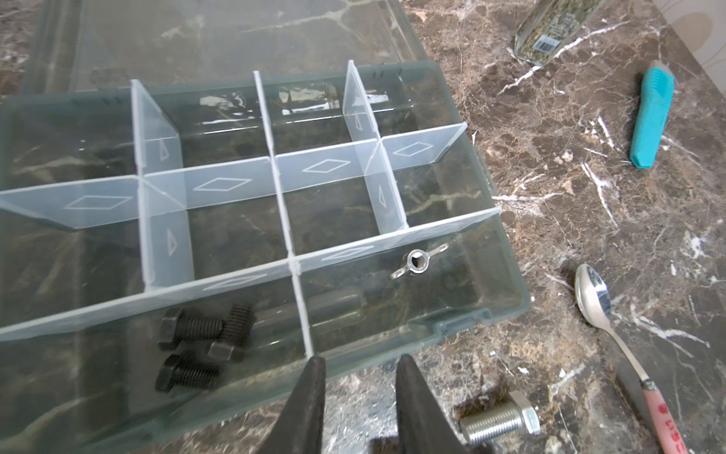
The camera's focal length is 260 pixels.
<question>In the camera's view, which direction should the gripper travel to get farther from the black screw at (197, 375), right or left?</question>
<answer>Right</answer>
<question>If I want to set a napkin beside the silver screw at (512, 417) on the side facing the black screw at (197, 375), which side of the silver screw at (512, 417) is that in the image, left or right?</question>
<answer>Left</answer>
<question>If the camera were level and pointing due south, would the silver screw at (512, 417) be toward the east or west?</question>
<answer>West</answer>
